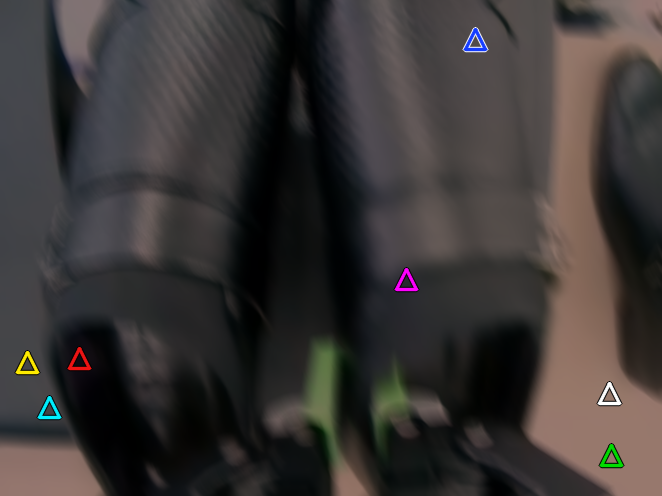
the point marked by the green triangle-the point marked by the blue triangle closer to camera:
the point marked by the blue triangle
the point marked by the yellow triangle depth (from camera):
8.4 inches
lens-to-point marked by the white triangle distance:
12.3 inches
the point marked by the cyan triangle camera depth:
8.8 inches
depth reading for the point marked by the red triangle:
4.6 inches
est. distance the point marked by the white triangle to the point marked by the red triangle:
14.5 inches
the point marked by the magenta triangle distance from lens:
4.3 inches
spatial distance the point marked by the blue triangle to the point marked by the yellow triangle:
10.6 inches
